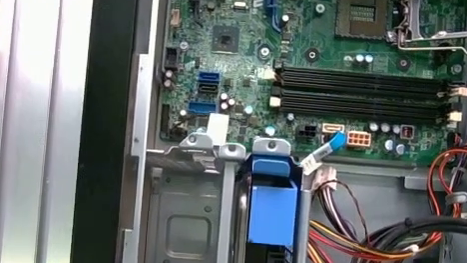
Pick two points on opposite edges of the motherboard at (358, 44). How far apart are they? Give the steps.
True span ~ 24.6 cm
Edges: (167, 28), (464, 54)
Span in the image = sqrt((464 - 167)**2 + (54 - 28)**2) = 298 px
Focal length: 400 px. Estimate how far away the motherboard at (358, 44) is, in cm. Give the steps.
Distance from the camera = focal length * true span / span in the image = 400 * 24.6 / 298 = 33.0 cm
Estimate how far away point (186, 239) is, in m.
0.338
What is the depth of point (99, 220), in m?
0.166
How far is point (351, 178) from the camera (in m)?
0.334
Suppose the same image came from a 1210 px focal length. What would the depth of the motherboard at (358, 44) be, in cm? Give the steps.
Distance from the camera = focal length * true span / span in the image = 1210 * 24.6 / 298 = 99.9 cm
